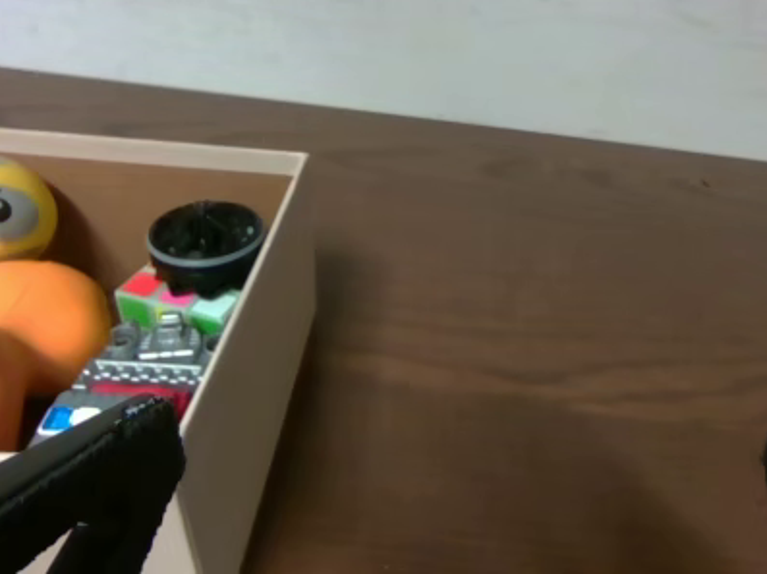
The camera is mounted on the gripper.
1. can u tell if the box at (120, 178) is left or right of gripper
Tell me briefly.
It's left for the box.
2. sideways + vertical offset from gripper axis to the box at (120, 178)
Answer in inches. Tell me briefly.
Shift 6.8 inches to the left and 1.5 inches down.
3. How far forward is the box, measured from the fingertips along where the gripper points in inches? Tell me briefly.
Approximately 8.6 inches.
